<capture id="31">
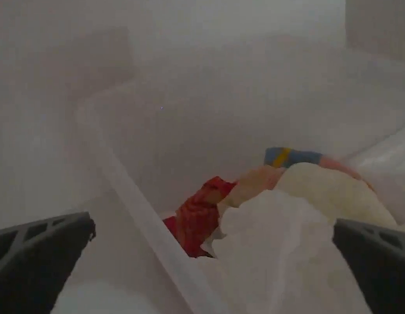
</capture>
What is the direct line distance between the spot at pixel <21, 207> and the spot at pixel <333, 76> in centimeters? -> 66.9 centimeters
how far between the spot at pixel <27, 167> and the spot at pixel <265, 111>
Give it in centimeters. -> 44.9 centimeters
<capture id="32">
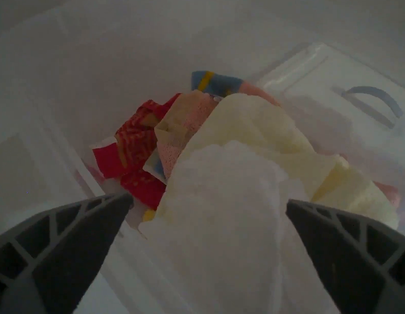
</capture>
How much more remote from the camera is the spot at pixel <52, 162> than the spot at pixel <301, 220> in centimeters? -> 29.2 centimeters
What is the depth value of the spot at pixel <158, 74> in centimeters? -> 51.6 centimeters
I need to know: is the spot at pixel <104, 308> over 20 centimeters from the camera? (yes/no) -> Yes
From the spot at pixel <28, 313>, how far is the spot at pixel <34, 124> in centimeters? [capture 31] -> 51.2 centimeters
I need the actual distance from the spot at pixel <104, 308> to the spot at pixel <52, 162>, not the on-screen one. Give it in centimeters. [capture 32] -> 24.0 centimeters
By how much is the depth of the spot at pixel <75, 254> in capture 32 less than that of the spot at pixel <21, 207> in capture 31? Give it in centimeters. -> 51.6 centimeters
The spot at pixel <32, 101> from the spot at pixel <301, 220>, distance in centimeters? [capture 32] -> 48.0 centimeters
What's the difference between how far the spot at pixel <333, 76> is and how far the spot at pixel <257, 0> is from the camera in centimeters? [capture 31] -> 17.1 centimeters
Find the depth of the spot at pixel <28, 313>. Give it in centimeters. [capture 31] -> 8.5 centimeters
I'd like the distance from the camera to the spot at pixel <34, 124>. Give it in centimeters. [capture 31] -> 54.7 centimeters
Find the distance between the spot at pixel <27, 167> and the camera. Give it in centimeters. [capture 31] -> 57.0 centimeters
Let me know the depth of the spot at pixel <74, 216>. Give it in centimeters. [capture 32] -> 8.8 centimeters
